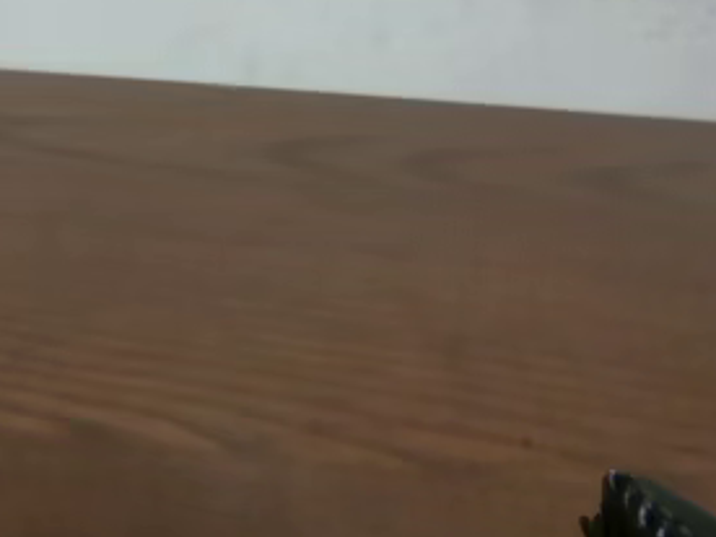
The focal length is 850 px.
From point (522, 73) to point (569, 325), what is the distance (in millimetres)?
262

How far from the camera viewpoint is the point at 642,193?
53.2 cm

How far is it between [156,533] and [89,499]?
2.8 centimetres

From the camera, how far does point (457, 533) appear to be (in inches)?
11.99

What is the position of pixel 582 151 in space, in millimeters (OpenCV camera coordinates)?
(144, -77, 572)

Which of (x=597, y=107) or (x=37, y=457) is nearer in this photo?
(x=37, y=457)

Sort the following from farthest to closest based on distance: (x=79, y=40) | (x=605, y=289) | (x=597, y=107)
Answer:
(x=597, y=107), (x=79, y=40), (x=605, y=289)

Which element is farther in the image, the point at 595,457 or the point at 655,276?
the point at 655,276

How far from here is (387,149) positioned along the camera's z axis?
1.791 feet

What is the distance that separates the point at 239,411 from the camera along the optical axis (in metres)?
0.338

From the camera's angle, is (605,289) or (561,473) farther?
(605,289)

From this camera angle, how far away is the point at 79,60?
0.588m

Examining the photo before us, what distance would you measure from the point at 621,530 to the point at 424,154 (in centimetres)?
46.0

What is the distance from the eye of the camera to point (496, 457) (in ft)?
1.103

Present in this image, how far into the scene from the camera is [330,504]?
30.6 centimetres

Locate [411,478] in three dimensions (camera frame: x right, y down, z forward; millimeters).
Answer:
(18, 77, 321)

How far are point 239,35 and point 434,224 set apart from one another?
218 mm

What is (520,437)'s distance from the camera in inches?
13.67

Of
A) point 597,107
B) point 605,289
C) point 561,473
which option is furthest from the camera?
point 597,107

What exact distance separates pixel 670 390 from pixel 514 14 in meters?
0.309

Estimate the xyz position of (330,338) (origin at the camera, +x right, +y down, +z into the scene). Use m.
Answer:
(-0.014, 0.031, 0.382)

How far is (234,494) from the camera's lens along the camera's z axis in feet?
0.996

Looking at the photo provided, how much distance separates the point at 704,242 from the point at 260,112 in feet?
0.929
